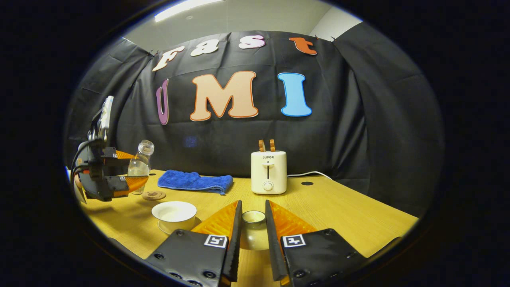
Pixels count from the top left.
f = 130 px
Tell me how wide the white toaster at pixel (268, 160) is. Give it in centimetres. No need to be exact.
13 cm
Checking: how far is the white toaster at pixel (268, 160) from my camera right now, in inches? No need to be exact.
17 in
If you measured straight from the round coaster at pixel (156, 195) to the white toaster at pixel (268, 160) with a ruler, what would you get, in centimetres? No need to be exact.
42 cm
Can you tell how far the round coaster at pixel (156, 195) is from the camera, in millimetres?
312 mm
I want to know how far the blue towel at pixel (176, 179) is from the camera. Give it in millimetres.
482 mm
